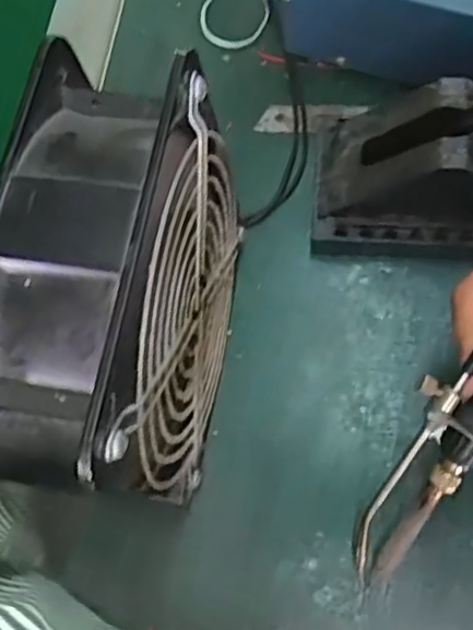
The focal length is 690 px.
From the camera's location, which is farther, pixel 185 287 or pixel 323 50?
pixel 323 50

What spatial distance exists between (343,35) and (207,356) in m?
0.20

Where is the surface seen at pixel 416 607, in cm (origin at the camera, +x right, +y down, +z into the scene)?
(8.1, 13.1, 31.1)

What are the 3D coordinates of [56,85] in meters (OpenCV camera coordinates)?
(-0.063, -0.082, 0.249)

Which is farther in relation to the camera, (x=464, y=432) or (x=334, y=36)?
(x=334, y=36)

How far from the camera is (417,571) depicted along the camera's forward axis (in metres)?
0.32

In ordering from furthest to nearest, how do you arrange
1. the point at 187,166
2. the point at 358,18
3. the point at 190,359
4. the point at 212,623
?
the point at 358,18 → the point at 212,623 → the point at 190,359 → the point at 187,166

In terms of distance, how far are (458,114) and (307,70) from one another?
0.12 m

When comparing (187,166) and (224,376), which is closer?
(187,166)

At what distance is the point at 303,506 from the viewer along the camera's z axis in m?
0.33

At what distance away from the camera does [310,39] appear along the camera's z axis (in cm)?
38.3

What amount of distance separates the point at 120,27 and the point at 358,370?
0.834 ft

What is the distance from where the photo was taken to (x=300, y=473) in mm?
336

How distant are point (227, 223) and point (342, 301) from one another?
3.20 inches

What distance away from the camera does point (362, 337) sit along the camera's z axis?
35.0cm

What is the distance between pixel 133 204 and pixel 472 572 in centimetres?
22.7

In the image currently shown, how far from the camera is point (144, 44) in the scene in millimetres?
422

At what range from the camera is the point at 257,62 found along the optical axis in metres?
0.41

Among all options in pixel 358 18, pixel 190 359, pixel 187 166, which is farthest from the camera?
pixel 358 18

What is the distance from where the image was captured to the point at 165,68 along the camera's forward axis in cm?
41.6

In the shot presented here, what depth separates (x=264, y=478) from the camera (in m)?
0.34

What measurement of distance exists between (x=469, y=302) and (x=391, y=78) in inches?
6.98

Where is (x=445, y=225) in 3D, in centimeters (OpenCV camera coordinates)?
(10.7, -4.6, 34.4)
